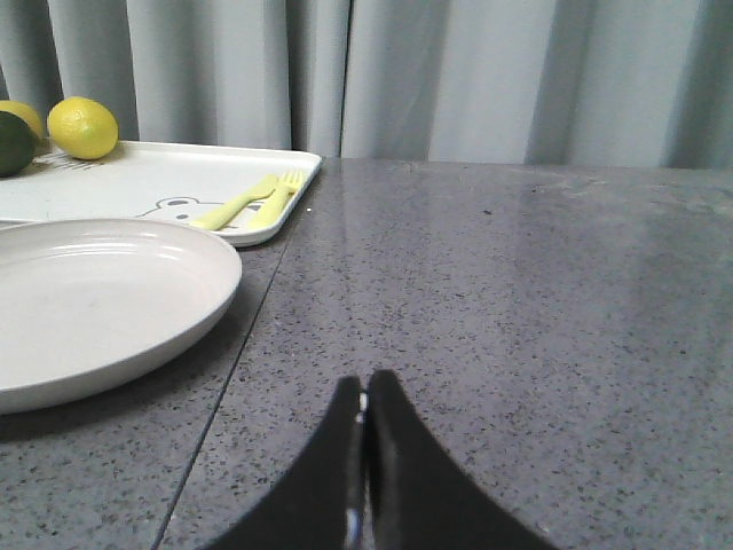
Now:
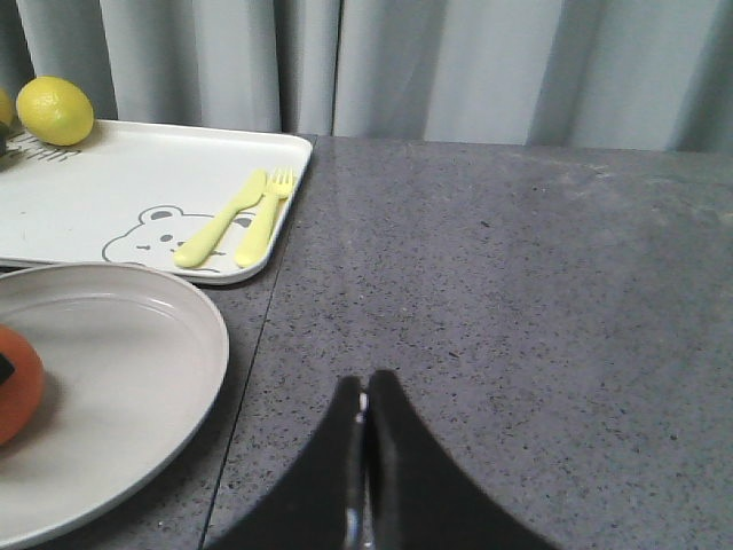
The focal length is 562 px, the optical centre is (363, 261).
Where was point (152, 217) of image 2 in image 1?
[169, 204]
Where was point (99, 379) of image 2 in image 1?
[113, 309]
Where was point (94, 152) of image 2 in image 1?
[116, 164]
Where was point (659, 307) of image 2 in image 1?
[660, 267]
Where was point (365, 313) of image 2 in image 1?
[372, 268]
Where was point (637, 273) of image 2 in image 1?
[637, 245]
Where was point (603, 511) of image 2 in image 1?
[612, 403]
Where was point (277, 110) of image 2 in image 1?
[288, 136]
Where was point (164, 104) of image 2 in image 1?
[183, 130]
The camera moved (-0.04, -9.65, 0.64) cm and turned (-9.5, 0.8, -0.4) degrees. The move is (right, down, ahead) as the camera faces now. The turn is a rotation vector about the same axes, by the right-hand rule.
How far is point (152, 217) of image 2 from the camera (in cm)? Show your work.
Same point in image 1: (169, 204)
Lens distortion: small
With the camera's turn undone = (169, 204) rotated by (9.5, -0.8, 0.4) degrees = (155, 105)
Shift in y = 105 - 217 = -112 px
Pixels from centre = 105 - 261 = -156 px
Depth = (focal length * move down - pixels from centre * move ahead) / shift = (562 * (-9.65) - (-156) * 0.64) / (-112) = (-5423.3 - (-99.84)) / (-112) = -5323.46 / (-112) = 47.5 cm
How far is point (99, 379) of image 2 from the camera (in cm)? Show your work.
Same point in image 1: (113, 309)
Lens distortion: small
With the camera's turn undone = (113, 309) rotated by (9.5, -0.8, 0.4) degrees = (104, 214)
Shift in y = 214 - 379 = -165 px
Pixels from centre = 214 - 261 = -47 px
Depth = (focal length * move down - pixels from centre * move ahead) / shift = (562 * (-9.65) - (-47) * 0.64) / (-165) = (-5423.3 - (-30.08)) / (-165) = -5393.22 / (-165) = 32.7 cm
